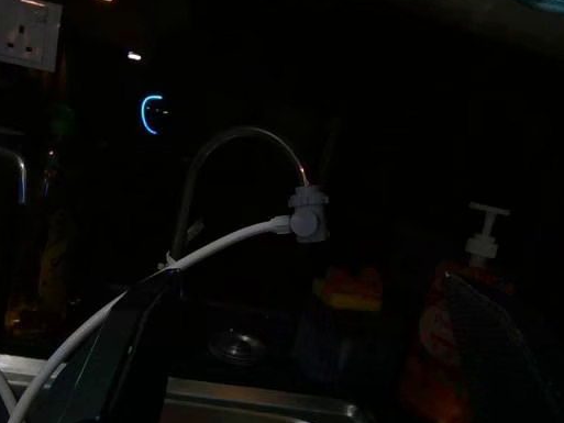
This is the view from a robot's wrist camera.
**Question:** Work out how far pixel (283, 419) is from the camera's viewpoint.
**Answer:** 52.6 cm

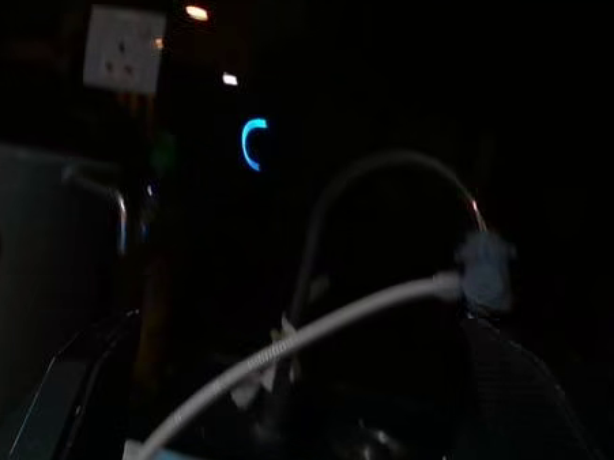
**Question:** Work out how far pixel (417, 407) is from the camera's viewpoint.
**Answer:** 57.7 cm

